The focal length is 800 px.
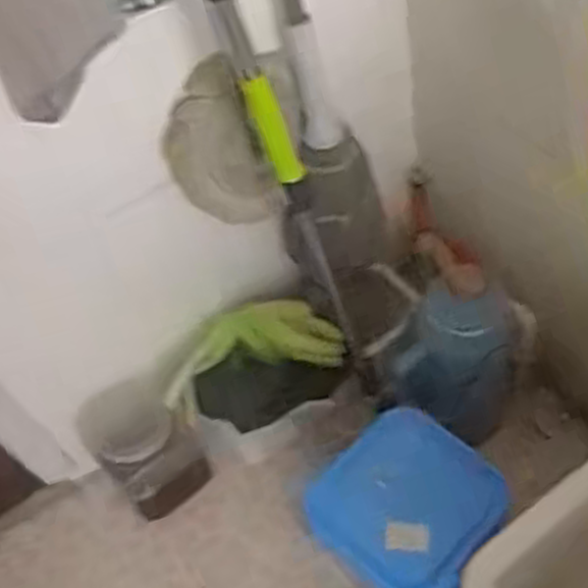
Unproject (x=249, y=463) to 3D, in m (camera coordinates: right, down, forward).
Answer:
(-0.077, 0.301, 1.422)

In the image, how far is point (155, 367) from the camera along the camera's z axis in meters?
1.35

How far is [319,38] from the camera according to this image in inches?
42.59

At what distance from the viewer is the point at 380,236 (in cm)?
128.2

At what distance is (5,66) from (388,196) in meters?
0.56

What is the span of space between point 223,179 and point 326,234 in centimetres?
20.3

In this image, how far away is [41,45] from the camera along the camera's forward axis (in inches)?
37.48

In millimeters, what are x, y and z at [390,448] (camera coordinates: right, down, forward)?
(146, 233, 1181)

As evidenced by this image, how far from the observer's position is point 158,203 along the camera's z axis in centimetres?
121.5

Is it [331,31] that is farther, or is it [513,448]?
[513,448]

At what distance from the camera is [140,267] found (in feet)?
4.18

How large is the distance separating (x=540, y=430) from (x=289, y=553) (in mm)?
477

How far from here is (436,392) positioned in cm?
140.5

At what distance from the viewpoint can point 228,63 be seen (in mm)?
1075

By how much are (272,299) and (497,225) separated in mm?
388

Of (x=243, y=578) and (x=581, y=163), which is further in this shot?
(x=243, y=578)

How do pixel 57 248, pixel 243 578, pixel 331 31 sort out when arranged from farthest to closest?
1. pixel 243 578
2. pixel 57 248
3. pixel 331 31

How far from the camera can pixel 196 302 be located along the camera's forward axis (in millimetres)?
1325

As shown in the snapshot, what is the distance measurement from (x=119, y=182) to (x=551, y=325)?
70.2 cm

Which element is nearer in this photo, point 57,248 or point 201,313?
point 57,248

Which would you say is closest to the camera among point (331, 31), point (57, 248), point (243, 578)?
point (331, 31)

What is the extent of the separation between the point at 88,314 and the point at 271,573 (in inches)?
19.96

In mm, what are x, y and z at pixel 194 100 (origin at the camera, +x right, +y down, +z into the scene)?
(-122, -244, 1089)
